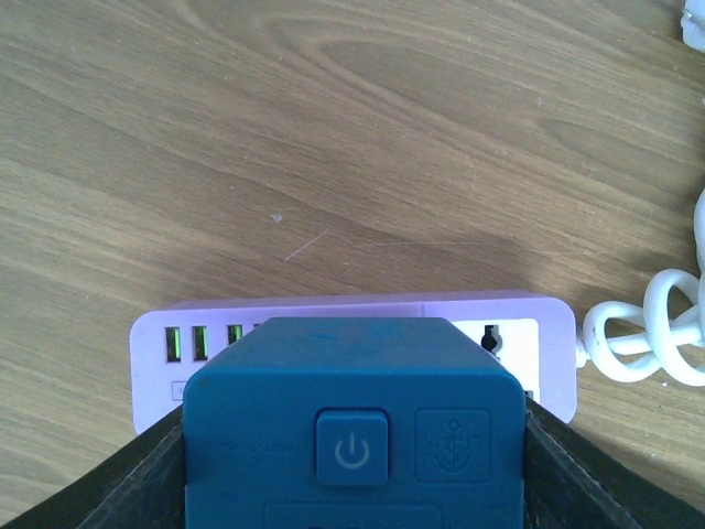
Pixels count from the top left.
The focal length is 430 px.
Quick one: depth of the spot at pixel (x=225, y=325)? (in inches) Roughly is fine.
6 inches
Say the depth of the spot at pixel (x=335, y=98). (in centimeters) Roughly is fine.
18 centimeters
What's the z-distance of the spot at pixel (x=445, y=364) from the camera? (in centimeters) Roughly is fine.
7 centimeters
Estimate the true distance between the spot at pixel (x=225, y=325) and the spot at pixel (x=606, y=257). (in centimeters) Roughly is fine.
16 centimeters
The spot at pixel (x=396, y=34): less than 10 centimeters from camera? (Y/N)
N
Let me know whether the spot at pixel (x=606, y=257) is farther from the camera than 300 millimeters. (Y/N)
N
